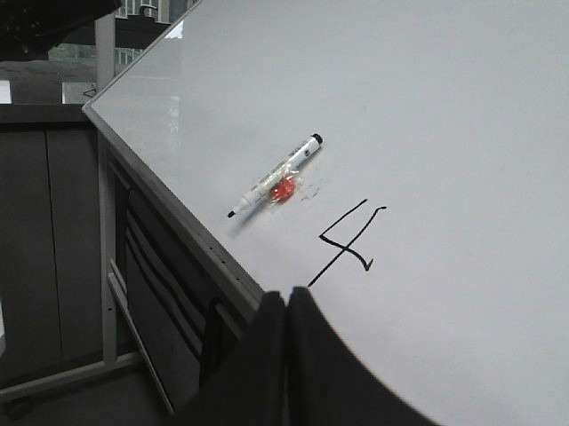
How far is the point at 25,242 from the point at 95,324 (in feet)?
1.068

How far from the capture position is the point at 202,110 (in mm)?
668

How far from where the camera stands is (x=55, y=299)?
1145 mm

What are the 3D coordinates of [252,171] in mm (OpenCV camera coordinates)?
(-43, -38, 515)

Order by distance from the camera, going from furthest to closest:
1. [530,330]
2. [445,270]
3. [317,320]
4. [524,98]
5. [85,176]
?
1. [85,176]
2. [524,98]
3. [445,270]
4. [530,330]
5. [317,320]

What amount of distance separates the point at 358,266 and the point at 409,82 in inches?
8.68

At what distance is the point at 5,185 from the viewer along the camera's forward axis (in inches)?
38.19

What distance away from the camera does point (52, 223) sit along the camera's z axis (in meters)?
1.060

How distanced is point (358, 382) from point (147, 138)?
2.266 ft

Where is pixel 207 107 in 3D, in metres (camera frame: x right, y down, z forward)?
(-0.122, -0.146, 0.663)

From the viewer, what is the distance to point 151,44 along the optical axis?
94.8 cm

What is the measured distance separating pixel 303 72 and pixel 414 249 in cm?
32.9

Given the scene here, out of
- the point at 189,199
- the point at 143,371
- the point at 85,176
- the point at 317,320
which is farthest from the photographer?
the point at 143,371

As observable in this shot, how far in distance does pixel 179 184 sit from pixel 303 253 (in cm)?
25.0

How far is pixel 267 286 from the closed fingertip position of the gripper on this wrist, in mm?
287

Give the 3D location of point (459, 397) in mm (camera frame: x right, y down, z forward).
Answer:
(106, 120, 273)

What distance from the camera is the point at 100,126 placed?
828 millimetres

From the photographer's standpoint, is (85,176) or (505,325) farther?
(85,176)

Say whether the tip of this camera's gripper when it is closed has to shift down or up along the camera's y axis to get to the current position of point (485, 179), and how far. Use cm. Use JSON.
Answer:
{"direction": "up", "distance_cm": 5.1}

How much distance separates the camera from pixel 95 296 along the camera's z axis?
1.202 meters

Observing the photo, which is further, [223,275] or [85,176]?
[85,176]

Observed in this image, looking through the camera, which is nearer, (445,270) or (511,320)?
(511,320)

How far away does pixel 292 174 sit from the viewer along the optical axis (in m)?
0.476

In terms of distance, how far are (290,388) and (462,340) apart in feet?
0.760

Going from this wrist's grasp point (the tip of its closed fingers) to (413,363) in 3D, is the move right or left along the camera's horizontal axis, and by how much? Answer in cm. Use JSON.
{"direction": "right", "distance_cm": 8.5}

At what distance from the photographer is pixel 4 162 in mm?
949

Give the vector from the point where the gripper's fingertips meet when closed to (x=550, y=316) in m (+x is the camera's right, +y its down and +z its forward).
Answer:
(0.164, 0.039, 0.158)
